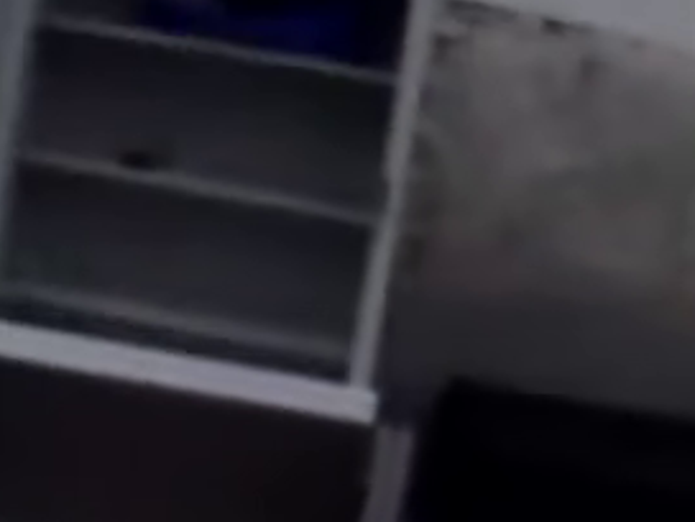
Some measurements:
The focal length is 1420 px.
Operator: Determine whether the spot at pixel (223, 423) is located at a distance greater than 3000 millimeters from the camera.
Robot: nope
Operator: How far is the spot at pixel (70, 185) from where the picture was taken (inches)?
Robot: Maybe 151.7 inches.
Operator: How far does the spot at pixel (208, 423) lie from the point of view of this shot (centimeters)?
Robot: 168.6 centimeters or so.
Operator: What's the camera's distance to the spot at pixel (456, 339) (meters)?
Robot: The depth is 4.106 meters.
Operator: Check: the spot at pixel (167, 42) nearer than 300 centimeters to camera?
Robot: nope
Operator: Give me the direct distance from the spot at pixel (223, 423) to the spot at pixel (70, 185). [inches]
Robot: They're about 90.2 inches apart.
